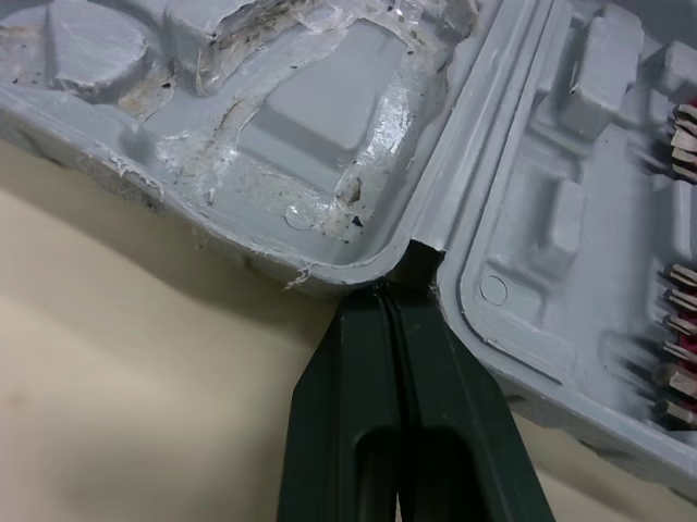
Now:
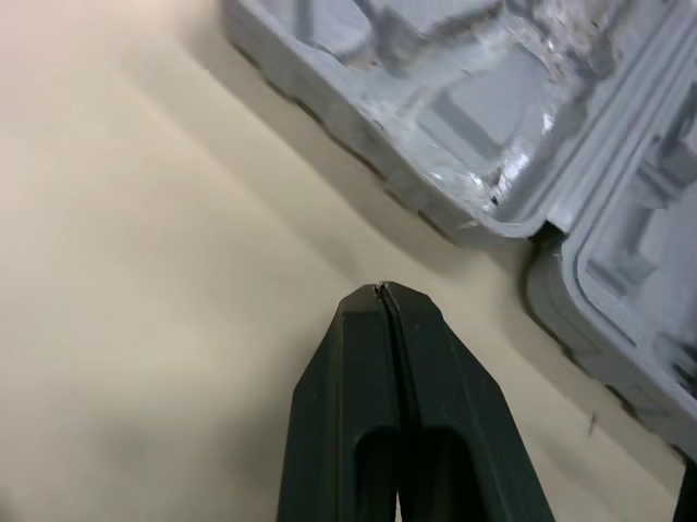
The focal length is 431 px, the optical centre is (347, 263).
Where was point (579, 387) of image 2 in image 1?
out of view
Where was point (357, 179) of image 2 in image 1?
hidden
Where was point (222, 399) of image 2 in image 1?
out of view
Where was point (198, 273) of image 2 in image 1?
out of view
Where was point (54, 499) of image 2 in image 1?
out of view
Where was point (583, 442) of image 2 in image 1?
out of view
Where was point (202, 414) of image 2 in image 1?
out of view
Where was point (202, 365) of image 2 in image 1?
out of view
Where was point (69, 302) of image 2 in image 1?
out of view
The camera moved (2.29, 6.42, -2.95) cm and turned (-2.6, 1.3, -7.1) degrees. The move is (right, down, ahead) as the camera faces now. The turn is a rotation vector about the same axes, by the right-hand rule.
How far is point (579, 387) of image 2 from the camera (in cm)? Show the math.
Match in image 1: out of view, so can't triangulate
Estimated depth ≈ 12.2 cm
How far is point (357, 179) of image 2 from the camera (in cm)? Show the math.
Match in image 1: hidden, so can't triangulate
Estimated depth ≈ 12.5 cm
